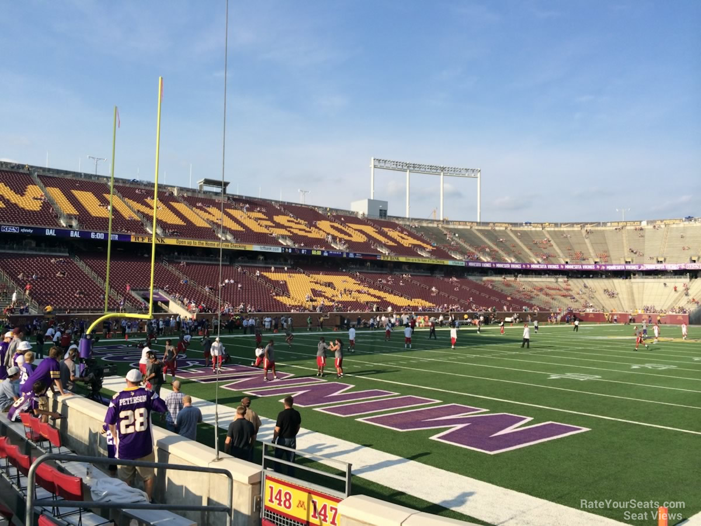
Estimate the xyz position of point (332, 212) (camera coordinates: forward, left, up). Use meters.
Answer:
(73.00, 2.47, 6.77)

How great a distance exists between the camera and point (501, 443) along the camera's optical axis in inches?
443

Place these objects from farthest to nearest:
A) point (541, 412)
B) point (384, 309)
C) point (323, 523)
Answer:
point (384, 309)
point (541, 412)
point (323, 523)

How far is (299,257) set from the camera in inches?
2298

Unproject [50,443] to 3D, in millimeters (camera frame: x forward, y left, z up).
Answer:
(8312, 4576, -2749)

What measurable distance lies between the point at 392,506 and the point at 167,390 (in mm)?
12369

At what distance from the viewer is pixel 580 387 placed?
18.2m

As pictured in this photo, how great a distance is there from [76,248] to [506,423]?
41.3 metres

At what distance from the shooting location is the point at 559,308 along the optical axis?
6744cm

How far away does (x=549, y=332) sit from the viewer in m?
45.2

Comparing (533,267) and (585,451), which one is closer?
(585,451)

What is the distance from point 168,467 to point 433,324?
3337 centimetres

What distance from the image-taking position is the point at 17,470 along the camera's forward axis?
6977mm

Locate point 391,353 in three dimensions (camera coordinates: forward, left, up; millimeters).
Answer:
(27672, -2092, -4584)

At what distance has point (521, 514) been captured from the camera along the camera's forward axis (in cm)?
768

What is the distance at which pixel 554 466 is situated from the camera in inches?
385

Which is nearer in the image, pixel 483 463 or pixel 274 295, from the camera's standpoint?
pixel 483 463

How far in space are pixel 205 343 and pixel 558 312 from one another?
52.0 metres

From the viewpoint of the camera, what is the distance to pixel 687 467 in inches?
385

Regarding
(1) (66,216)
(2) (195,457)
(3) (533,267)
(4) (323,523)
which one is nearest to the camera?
(4) (323,523)

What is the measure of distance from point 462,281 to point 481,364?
45599 mm

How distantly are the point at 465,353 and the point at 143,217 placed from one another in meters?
33.2

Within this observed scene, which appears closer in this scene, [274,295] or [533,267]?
[274,295]
